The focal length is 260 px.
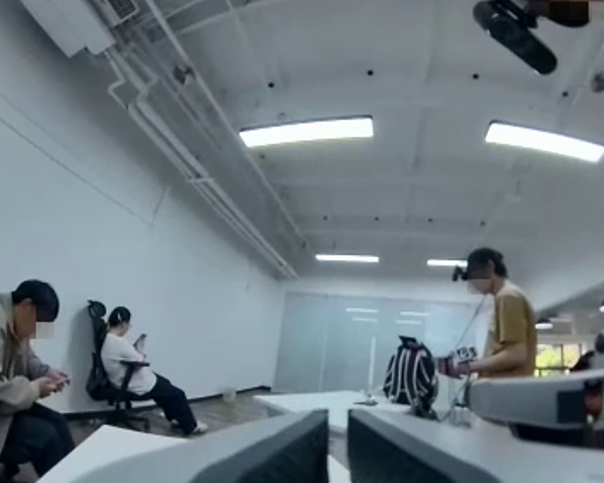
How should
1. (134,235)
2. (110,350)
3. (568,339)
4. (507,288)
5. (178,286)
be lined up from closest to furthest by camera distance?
(507,288) < (110,350) < (134,235) < (178,286) < (568,339)

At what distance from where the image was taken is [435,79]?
2.185m

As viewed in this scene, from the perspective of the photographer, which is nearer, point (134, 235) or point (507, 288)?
point (507, 288)

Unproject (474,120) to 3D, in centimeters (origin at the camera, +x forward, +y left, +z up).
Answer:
(246.1, -188.3, 143.0)

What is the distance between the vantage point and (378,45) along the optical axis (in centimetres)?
203.1

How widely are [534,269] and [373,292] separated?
3.320 meters

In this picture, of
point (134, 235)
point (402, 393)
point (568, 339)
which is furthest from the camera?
point (568, 339)

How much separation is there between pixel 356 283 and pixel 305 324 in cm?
141.0

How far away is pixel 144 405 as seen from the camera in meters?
2.230

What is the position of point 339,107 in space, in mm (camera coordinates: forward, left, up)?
(2773, -392, 1515)

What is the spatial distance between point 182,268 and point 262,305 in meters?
2.292

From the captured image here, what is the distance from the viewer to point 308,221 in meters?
5.345

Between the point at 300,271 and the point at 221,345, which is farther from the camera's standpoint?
the point at 300,271

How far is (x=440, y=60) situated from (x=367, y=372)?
15.953ft

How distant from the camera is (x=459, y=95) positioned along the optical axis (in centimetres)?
224.3

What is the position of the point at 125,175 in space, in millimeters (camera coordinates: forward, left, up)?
(2368, 1751, 694)

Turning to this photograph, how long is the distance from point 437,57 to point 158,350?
4.114m

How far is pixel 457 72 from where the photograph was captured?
2.041 meters

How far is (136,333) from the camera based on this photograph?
2370 mm

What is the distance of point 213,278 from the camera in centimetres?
367.0

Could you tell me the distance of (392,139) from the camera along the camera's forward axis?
305.4 cm

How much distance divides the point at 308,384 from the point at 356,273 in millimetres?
2552

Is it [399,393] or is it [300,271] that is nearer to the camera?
[399,393]
